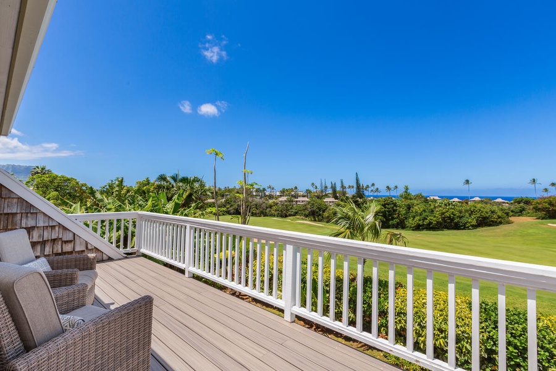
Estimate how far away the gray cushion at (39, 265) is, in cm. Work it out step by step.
Opposite edges: (28, 263), (52, 270)
Physical span ≈ 22.3 cm
Span in pixels = √((52 - 28)² + (270 - 263)²) = 25 px
Focal length ≈ 250 px
Distance from the camera = focal length · physical span / span in pixels = 250 · 22.3 / 25 = 223.0 cm
